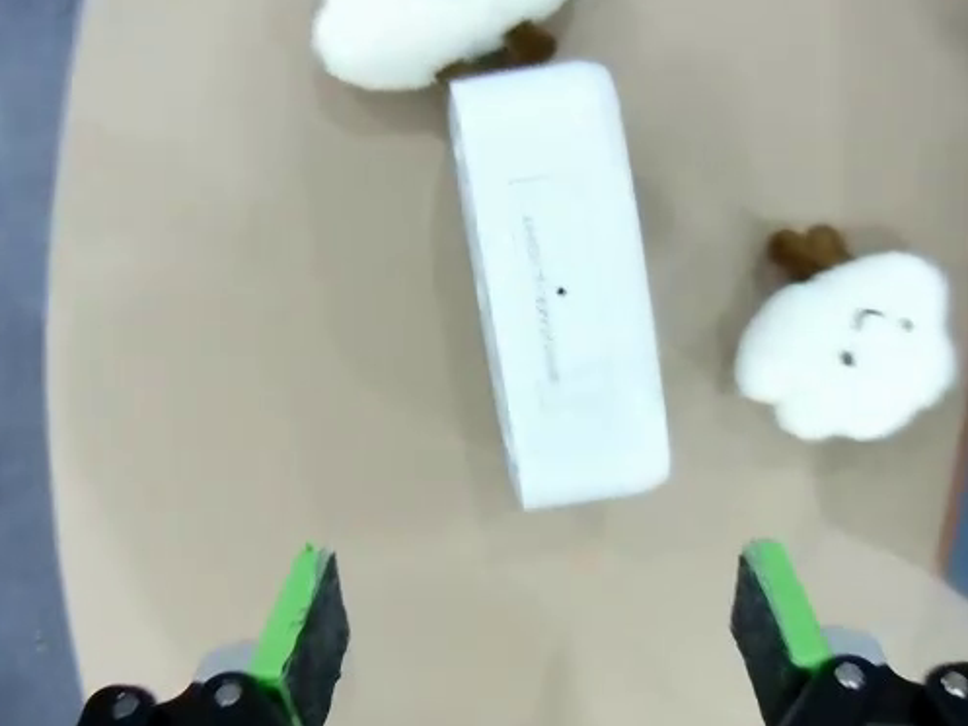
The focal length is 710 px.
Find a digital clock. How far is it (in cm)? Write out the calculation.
Position in the image: (558, 308)
Edges: (526, 71), (600, 499)
Apparent size = sqrt((600 - 526)^2 + (499 - 71)^2) = 434 px
Real size: about 12.9 cm
Depth = focal length * real size / apparent size = 710 * 12.9 / 434 = 21.1 cm
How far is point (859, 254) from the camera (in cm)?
28.5
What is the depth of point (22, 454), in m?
0.980
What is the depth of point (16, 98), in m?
0.899
